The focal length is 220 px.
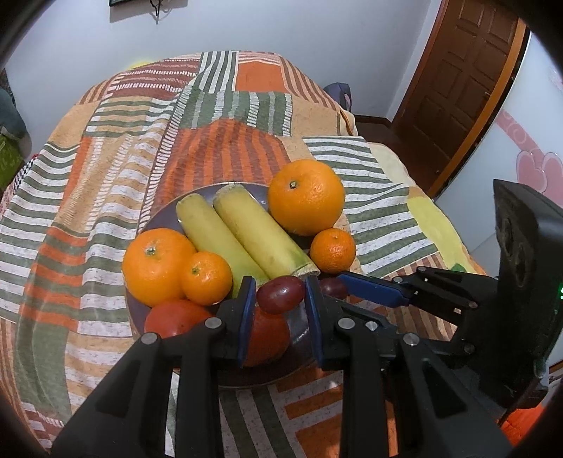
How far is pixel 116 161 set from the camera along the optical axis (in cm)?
23.3

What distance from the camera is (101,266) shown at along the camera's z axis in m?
0.145

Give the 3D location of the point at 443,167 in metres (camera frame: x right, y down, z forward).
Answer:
(1.380, -0.517, 1.427)

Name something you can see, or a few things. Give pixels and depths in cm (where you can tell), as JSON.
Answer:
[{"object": "purple plate", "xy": [160, 220], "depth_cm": 18.3}, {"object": "tomato", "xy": [174, 317], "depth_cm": 10.4}, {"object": "wooden door", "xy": [465, 81]}, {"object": "dark red grape", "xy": [280, 294], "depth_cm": 10.7}]

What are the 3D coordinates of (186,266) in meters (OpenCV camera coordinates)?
(-0.059, 0.024, 0.122)

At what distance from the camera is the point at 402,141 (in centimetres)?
175.5

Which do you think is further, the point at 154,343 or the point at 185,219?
the point at 185,219

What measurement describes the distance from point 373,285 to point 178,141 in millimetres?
297

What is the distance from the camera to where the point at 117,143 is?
0.248m

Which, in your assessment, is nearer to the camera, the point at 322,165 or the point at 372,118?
the point at 322,165

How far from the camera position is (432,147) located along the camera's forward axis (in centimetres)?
146.7

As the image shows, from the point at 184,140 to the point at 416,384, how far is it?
0.334 meters

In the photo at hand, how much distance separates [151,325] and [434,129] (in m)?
2.100

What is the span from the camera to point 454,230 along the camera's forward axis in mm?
320

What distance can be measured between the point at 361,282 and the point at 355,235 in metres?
0.088

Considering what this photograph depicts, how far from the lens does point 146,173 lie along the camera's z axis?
8.67 inches

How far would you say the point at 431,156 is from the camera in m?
1.507

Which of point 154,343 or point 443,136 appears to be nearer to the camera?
point 154,343
